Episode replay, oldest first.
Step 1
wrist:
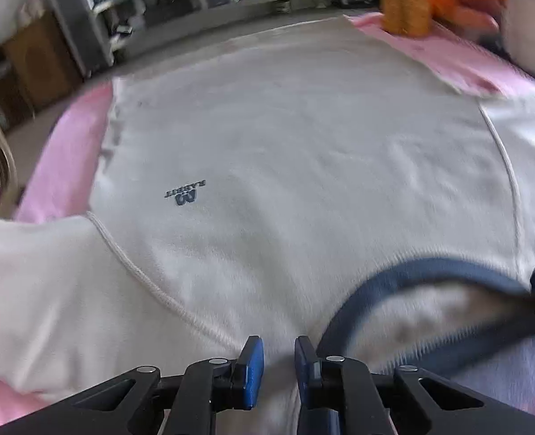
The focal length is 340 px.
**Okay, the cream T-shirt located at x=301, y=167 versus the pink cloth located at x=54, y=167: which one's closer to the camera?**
the cream T-shirt

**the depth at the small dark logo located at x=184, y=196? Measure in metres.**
approximately 0.24 metres

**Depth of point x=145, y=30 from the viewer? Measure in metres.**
approximately 1.81 metres

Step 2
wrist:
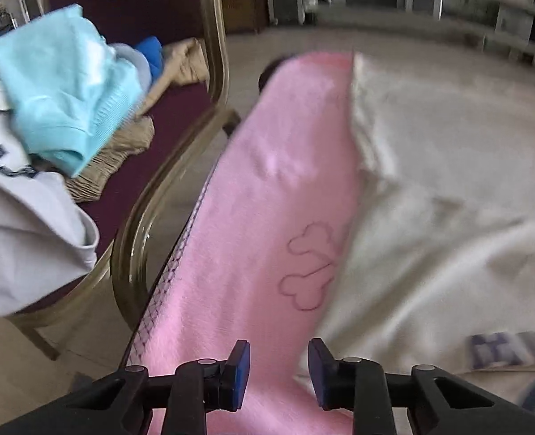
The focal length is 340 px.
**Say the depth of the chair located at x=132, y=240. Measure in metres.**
approximately 0.25 metres

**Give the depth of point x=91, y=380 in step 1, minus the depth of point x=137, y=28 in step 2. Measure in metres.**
-0.25 metres

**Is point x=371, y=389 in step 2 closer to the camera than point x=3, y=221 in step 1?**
yes

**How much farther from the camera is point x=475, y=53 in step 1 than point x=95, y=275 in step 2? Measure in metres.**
0.15 metres

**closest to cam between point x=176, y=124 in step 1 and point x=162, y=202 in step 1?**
point x=162, y=202 in step 1

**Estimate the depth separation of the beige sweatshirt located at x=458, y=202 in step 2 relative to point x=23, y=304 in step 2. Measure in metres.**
approximately 0.05 metres

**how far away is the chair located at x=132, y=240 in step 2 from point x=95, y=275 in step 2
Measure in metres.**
approximately 0.04 metres

